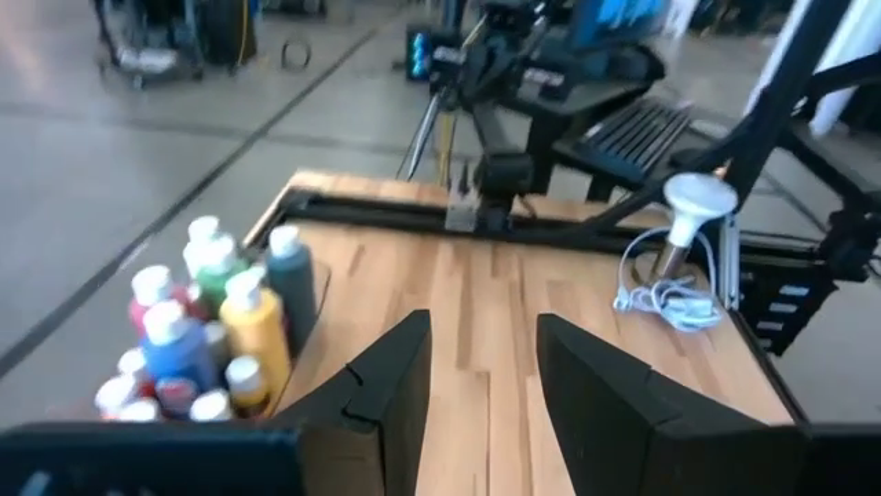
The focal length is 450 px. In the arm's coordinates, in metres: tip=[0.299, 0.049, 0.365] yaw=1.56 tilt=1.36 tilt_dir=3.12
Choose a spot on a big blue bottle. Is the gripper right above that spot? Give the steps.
Big blue bottle: pixel (182, 369)
Going straight down, the gripper lands: below the image
Offset right in the image ≈ -0.219 m
Offset up in the image ≈ 0.178 m
Image right, in the arm's axes = (cos(yaw), sin(yaw)) = (cos(1.56), sin(1.56)) = (0.011, 1.000)
Image up, in the arm's axes = (-sin(yaw), cos(yaw)) = (-1.000, 0.011)
Move = offset right * image right + offset up * image up = -0.219 * (0.011, 1.000) + 0.178 * (-1.000, 0.011) = (-0.180, -0.217) m
Goal = tip + move = (0.299, 0.049) + (-0.180, -0.217) = (0.119, -0.168) m
Distance to move = sqrt((-0.180)^2 + (-0.217)^2) = 0.282 m
Lined up (within 0.02 m)? 0.282 >= 0.02, so no
